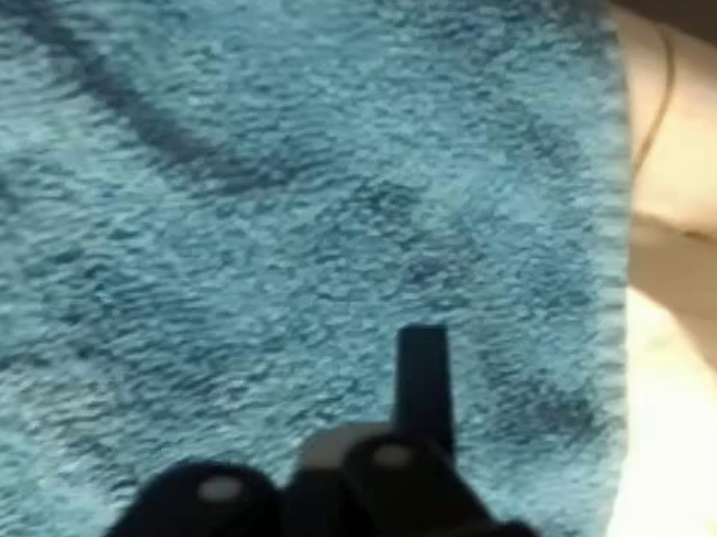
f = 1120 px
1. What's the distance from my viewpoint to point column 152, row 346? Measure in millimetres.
Estimated at 206mm.
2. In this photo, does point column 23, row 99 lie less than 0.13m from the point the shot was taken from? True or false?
False
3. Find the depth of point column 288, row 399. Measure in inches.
That's 8.8in.
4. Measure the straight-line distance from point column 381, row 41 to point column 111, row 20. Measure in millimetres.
I get 49mm.
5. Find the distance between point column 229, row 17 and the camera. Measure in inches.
I'd say 7.5in.
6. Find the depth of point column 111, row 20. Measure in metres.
I'd say 0.183m.
